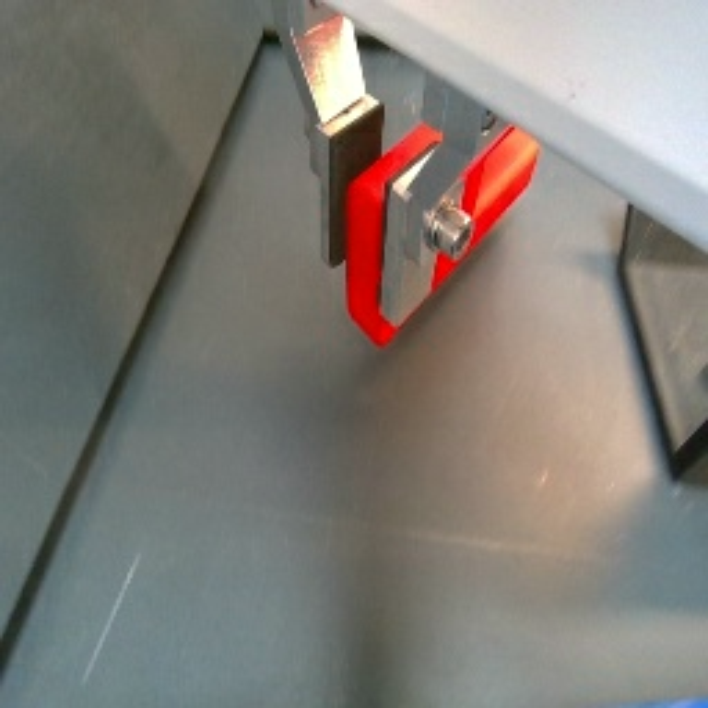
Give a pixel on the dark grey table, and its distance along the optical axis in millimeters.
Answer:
[250,526], 147 millimeters

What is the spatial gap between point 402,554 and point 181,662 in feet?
0.237

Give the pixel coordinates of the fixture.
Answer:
(673, 360)

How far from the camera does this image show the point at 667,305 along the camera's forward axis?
0.179 meters

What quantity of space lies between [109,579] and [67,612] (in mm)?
13

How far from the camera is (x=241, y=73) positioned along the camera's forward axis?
269 millimetres

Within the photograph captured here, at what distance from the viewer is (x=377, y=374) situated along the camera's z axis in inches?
6.88

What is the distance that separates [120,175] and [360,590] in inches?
6.45

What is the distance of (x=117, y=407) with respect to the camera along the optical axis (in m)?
0.171

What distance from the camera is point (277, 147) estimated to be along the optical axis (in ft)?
0.816

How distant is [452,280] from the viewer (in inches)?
7.78

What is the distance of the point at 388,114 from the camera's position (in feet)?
0.861

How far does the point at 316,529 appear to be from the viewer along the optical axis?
5.77 inches

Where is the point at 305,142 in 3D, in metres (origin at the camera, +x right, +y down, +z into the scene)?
(-0.023, -0.094, 0.251)

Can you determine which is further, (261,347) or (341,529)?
(261,347)

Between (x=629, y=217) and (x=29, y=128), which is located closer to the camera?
(x=29, y=128)

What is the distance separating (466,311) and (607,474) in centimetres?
7.2

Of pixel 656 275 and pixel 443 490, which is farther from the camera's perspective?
pixel 656 275

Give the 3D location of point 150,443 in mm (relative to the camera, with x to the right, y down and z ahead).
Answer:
(-74, 25, 163)
